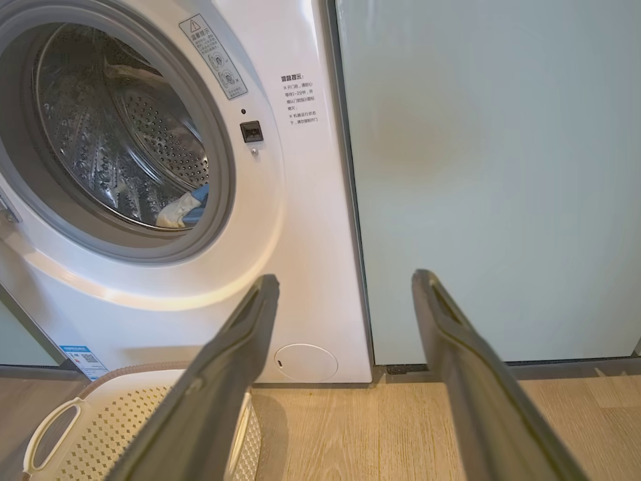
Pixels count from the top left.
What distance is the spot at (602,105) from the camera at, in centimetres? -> Somewhere near 28.2 cm.
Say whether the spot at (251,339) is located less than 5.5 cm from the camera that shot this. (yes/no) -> No
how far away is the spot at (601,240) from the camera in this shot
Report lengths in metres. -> Approximately 0.357 m.
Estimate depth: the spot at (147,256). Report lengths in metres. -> Estimated at 0.493 m.
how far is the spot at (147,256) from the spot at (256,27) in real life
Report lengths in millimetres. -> Estimated: 352 mm.
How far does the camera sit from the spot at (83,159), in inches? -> Approximately 25.7 in.
